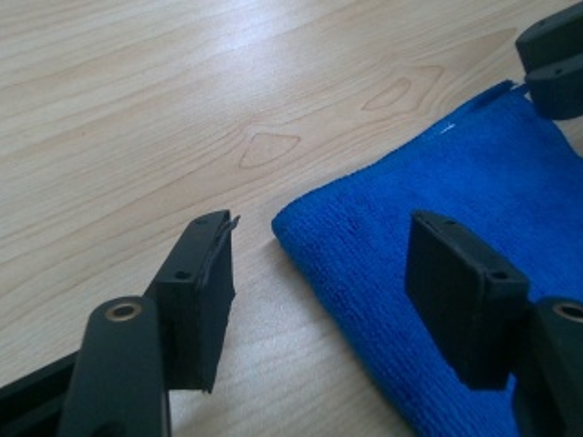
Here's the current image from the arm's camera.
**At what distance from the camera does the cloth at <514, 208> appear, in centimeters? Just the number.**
16.2

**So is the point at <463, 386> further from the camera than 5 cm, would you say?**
yes

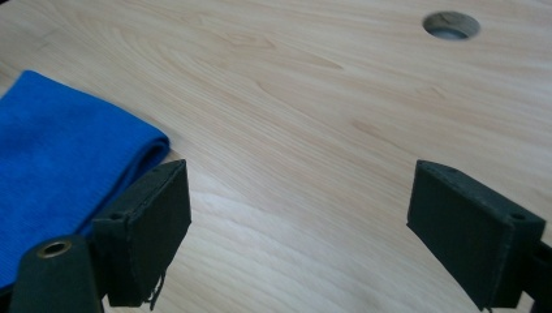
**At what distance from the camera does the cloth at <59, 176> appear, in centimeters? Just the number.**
18.9

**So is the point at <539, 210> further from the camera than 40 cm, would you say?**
no

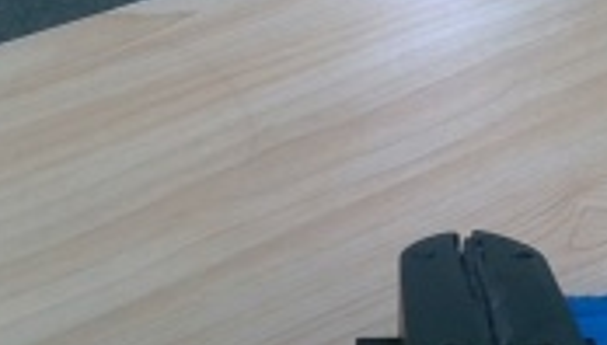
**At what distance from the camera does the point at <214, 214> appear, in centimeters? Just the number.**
26.8

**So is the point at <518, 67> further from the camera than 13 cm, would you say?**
yes

